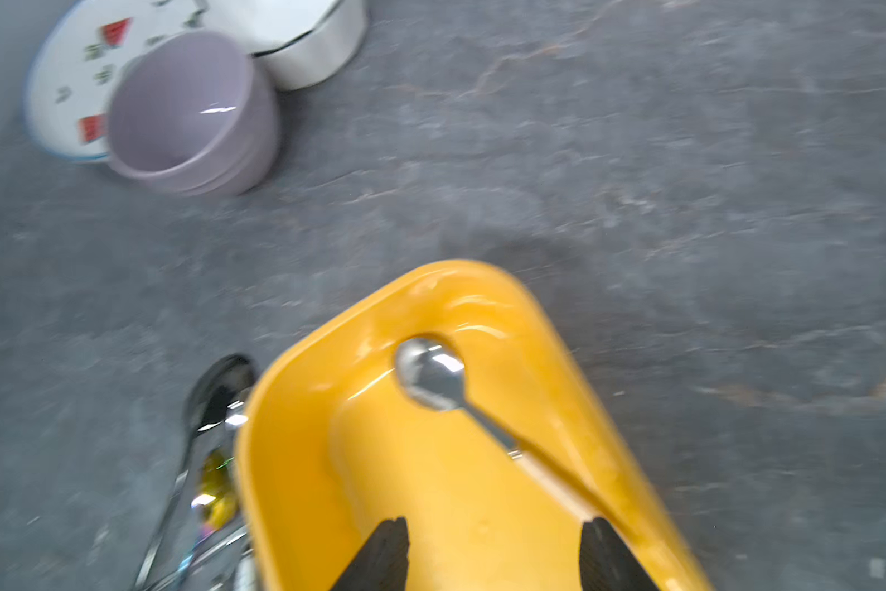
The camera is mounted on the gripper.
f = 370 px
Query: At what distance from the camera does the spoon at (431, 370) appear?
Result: 23.2cm from the camera.
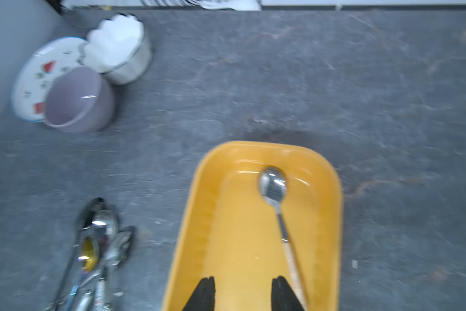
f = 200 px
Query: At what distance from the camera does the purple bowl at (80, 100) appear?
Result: 37.6cm from the camera.
